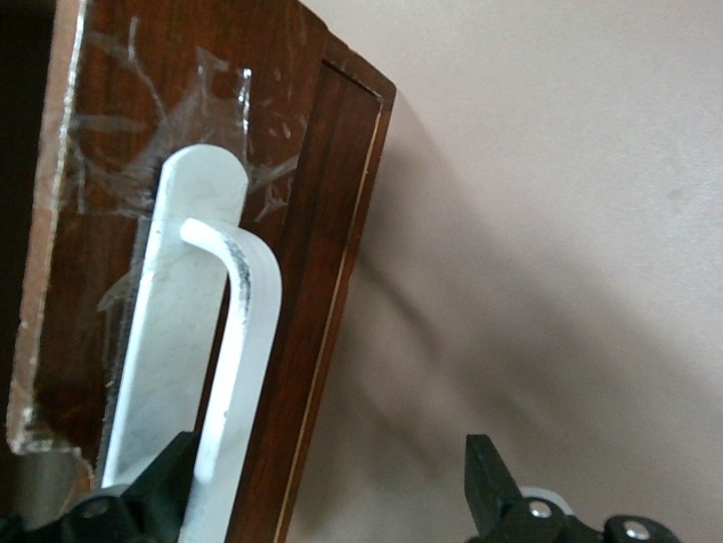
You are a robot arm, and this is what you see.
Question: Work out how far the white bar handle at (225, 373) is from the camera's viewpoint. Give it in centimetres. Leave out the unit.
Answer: 13

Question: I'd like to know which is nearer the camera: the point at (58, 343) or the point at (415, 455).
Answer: point at (58, 343)

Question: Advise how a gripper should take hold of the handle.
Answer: Close the fingers around the raised bar, keeping clear of the loose plastic film nearby, and pull gently.

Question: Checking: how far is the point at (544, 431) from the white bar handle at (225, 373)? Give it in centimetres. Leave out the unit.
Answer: 19

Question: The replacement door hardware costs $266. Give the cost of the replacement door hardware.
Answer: $266

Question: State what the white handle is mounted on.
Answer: A dark brown wooden panel

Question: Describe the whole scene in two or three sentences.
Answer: A dark reddish-brown wooden panel, apparently a door, stands tilted in the frame with a white handle mounted on it and clear, crinkled film or tape stuck to its surface. A plain pale wall with soft shadows fills the right side. Black gripper parts with metal screws show along the bottom edge.

